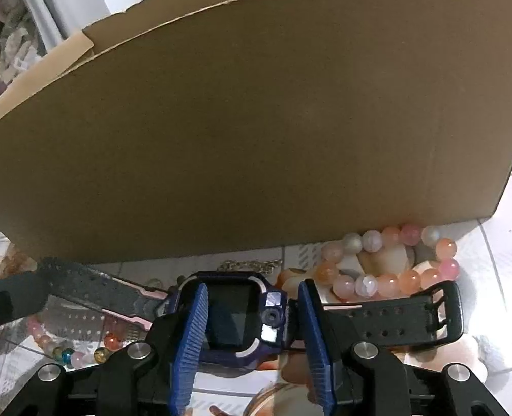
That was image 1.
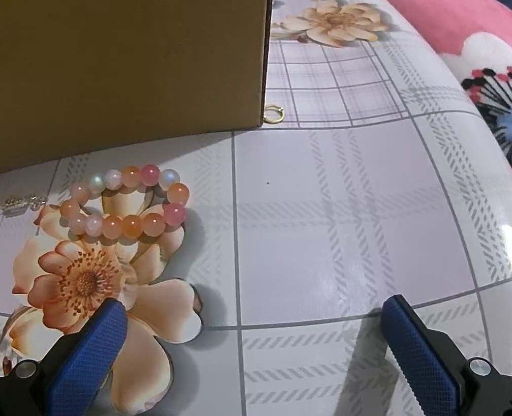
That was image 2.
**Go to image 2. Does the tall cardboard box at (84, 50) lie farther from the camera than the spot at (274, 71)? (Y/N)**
N

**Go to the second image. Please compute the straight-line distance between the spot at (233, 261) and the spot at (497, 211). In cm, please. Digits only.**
12.3

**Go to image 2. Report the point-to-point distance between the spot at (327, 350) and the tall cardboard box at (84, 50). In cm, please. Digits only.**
14.6

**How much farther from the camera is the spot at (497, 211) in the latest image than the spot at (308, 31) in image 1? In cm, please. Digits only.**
4.6

